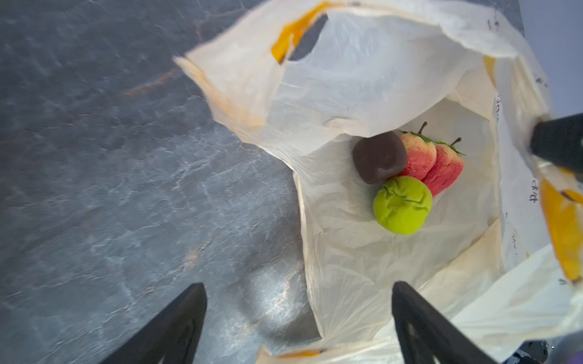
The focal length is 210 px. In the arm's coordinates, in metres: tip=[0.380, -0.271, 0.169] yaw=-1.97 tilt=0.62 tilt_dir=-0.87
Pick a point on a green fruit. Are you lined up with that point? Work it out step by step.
Green fruit: at (402, 205)
Going straight down, the gripper lands at: (252, 236)
Gap right in the picture ≈ 0.168 m
Gap up in the picture ≈ 0.034 m
Picture right, in the arm's axes = (cos(yaw), sin(yaw)) = (cos(-1.97), sin(-1.97)) = (-0.389, -0.921)
Picture up, in the arm's axes = (-sin(yaw), cos(yaw)) = (0.921, -0.389)
Move = gap right × picture right + gap up × picture up = 0.168 × (-0.389, -0.921) + 0.034 × (0.921, -0.389) = (-0.034, -0.168) m
New position = tip + move = (0.380, -0.271) + (-0.034, -0.168) = (0.346, -0.439) m
Length of the move = √((-0.034)² + (-0.168)²) = 0.171 m
Lined up (within 0.02 m)? 0.171 ≥ 0.02, so no
